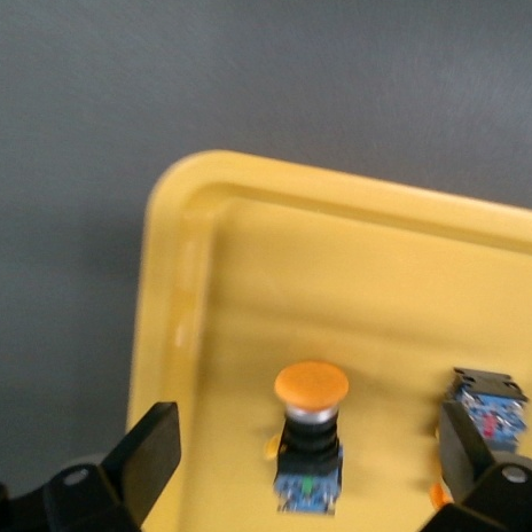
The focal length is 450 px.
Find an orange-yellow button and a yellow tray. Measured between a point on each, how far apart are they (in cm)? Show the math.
Orange-yellow button: pixel (312, 385), depth ≈ 23.3 cm
Yellow tray: pixel (279, 264), depth ≈ 24.3 cm
Gap across the image ≈ 6.6 cm
Depth gap = 24.3 - 23.3 = 1.0 cm
Distance = √(gap across the image² + depth gap²) = √(6.6² + 1.0²) = 6.7 cm
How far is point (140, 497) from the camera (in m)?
0.122
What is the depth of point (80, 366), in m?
0.267
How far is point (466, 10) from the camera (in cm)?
21.3
